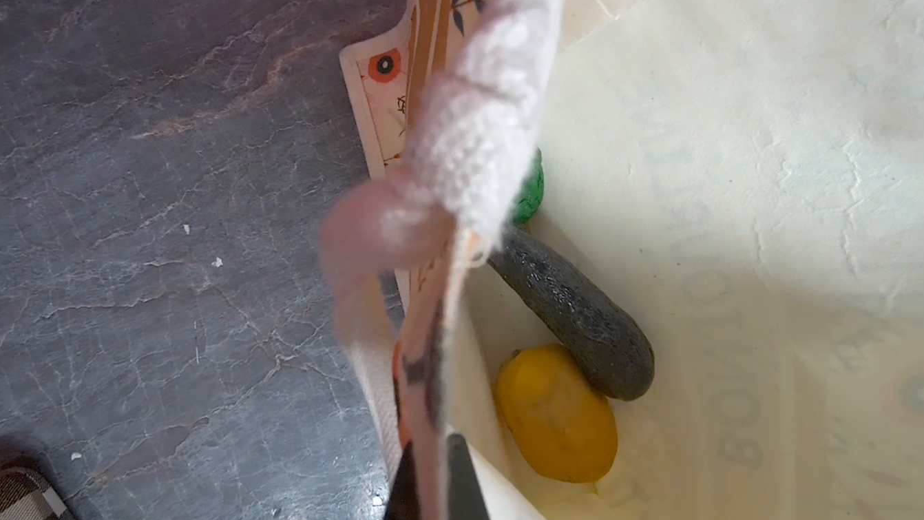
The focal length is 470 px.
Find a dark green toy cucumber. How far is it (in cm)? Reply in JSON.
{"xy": [592, 326], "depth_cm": 27.2}
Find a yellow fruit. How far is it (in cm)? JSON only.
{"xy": [555, 412], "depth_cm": 27.4}
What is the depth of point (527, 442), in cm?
28.2
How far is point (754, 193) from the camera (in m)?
0.240
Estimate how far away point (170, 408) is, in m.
0.298
